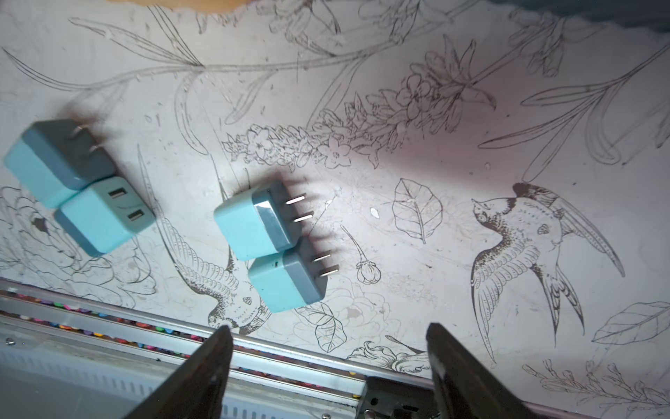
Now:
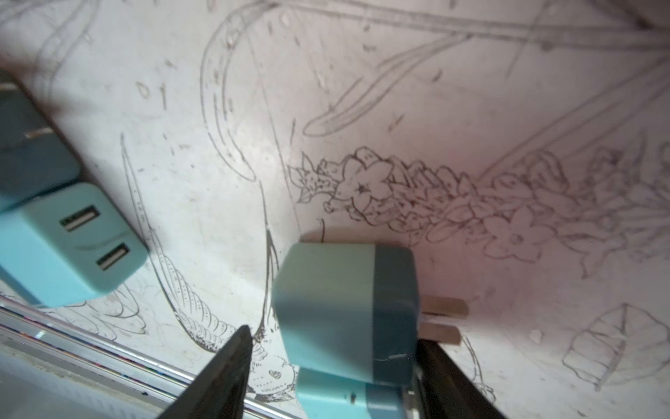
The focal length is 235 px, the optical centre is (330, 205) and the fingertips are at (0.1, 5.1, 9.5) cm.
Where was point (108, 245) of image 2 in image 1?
[133, 208]
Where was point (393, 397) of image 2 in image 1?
[296, 256]
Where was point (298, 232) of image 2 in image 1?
[235, 179]
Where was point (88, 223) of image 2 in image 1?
[121, 196]
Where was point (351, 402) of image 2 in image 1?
[276, 266]
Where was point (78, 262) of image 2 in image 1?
[119, 214]
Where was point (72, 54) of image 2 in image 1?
[114, 108]
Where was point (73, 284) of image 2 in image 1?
[116, 229]
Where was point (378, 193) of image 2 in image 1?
[267, 146]
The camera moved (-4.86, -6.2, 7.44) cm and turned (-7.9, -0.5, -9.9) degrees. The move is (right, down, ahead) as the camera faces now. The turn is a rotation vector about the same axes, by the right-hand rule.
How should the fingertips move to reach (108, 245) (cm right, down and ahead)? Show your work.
In image 1: (133, 208)
Lens distortion: small
Corrected for the turn = (133, 208) rotated by (7.9, 0.5, 9.9) degrees = (138, 141)
Parallax in y = 141 - 245 = -104 px
Pixels from centre = 141 - 205 = -64 px
Depth = (focal length × move down - pixels from centre × move ahead) / parallax = (235 × (-6.2) - (-64) × 7.44) / (-104) = (-1457 - (-476.16)) / (-104) = -980.84 / (-104) = 9.4 cm
Right of the camera = (x - centre x) × depth / focal length = (108 - 330) × 9.4 / 235 = -8.9 cm
Down from the camera = (y - centre y) × depth / focal length = (245 - 205) × 9.4 / 235 = 1.6 cm
Offset = (right, down, depth) - fingertips = (-8.9, 1.6, 9.4) - (0.1, 5.1, 9.5) = (-9.0, -3.5, -0.1) cm
Is that point where the fingertips would close? no
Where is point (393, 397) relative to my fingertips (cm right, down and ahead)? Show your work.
In image 1: (296, 256)
Lens distortion: small
Corrected for the turn = (296, 256) rotated by (7.9, 0.5, 9.9) degrees = (293, 217)
Parallax in y = 217 - 397 = -180 px
Pixels from centre = 217 - 205 = 12 px
Depth = (focal length × move down - pixels from centre × move ahead) / parallax = (235 × (-6.2) - 12 × 7.44) / (-180) = (-1457 - 89.28) / (-180) = -1546.28 / (-180) = 8.6 cm
Right of the camera ≈ 2.3 cm
Down from the camera ≈ 6.5 cm
Offset = (right, down, depth) - fingertips = (2.3, 6.5, 8.6) - (0.1, 5.1, 9.5) = (2.2, 1.4, -0.9) cm
Is that point where the fingertips would close? maybe
